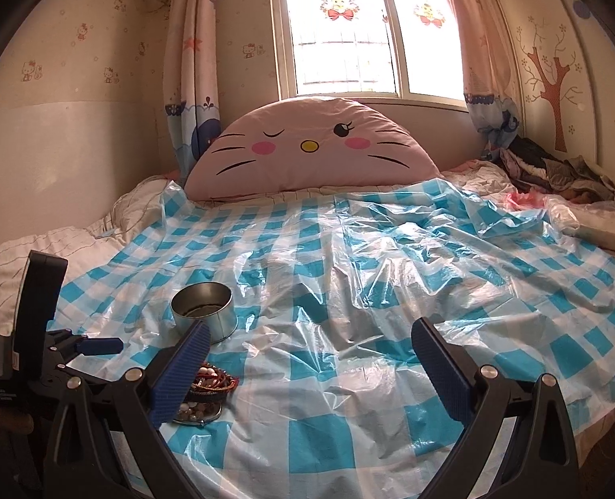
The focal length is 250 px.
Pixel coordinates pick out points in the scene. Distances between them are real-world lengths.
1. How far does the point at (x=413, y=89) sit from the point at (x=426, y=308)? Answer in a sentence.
Between the point at (x=426, y=308) and the point at (x=413, y=89), the distance is 138.9cm.
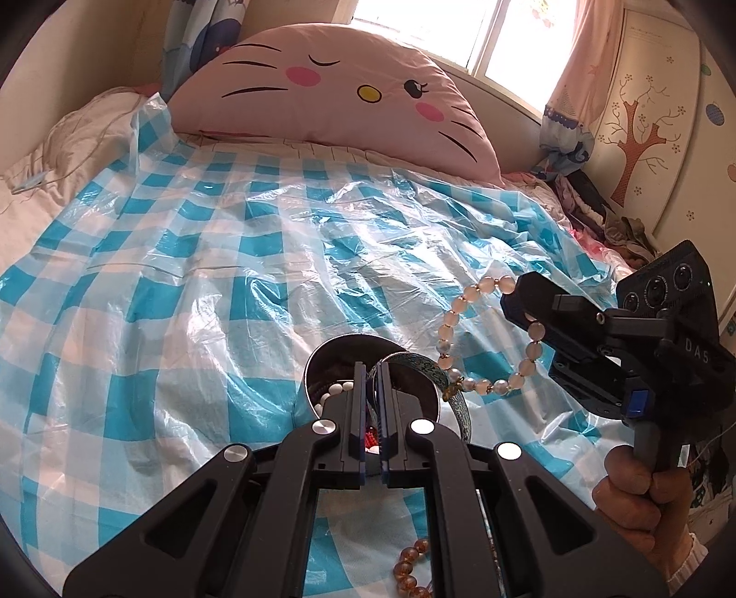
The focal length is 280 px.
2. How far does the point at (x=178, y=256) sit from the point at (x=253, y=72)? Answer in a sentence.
Between the point at (x=253, y=72) and the point at (x=178, y=256), the distance is 61.4cm.
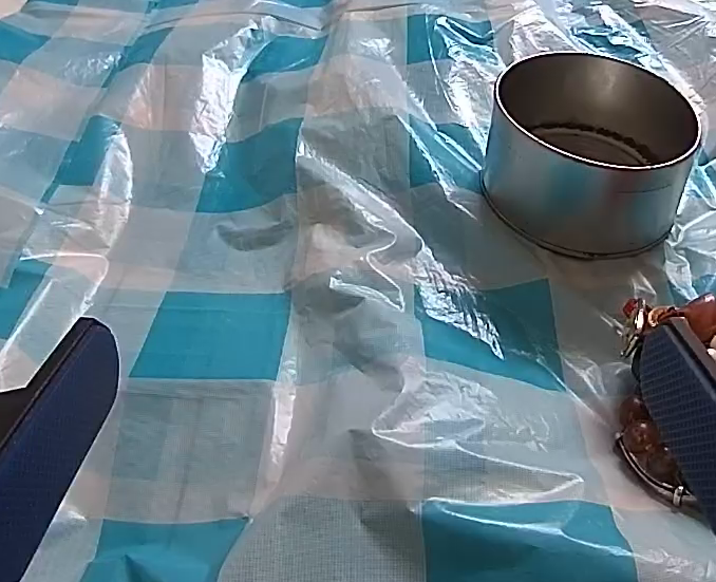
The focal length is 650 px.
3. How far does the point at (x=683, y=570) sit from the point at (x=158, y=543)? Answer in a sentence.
Between the point at (x=158, y=543) and the point at (x=683, y=570), the distance is 15.4cm.
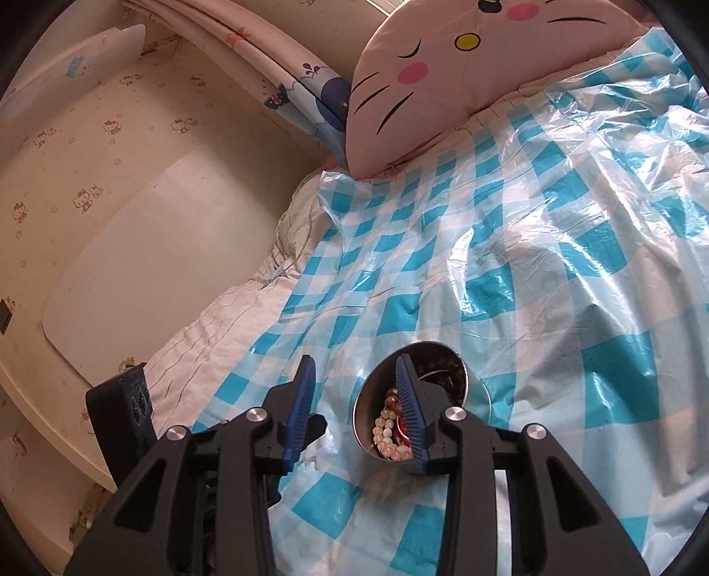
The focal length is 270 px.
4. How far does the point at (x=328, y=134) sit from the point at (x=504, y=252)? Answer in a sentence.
Between the point at (x=504, y=252) and the point at (x=328, y=134), the distance is 83.1cm.
